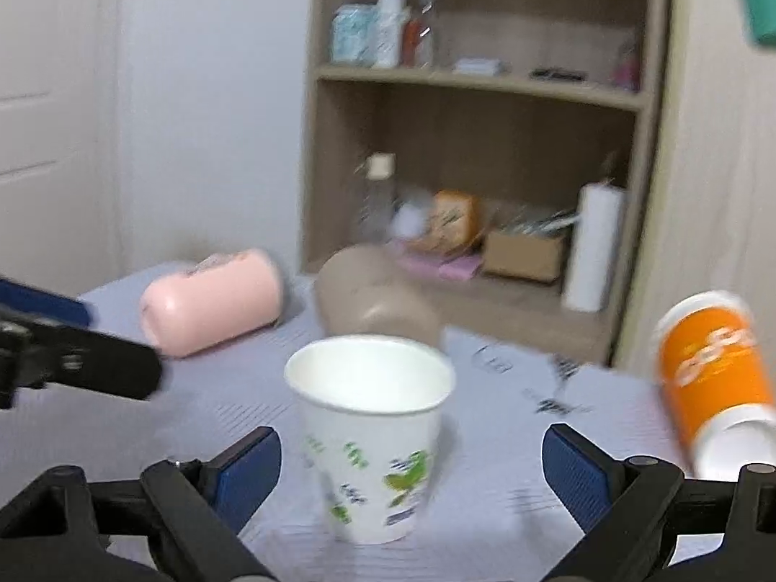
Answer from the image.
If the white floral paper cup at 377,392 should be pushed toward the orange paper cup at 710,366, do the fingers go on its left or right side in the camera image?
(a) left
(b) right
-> (a)
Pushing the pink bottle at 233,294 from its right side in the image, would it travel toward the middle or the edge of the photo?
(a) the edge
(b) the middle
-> (a)
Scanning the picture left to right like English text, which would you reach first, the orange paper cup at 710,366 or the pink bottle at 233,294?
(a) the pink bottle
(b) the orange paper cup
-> (a)
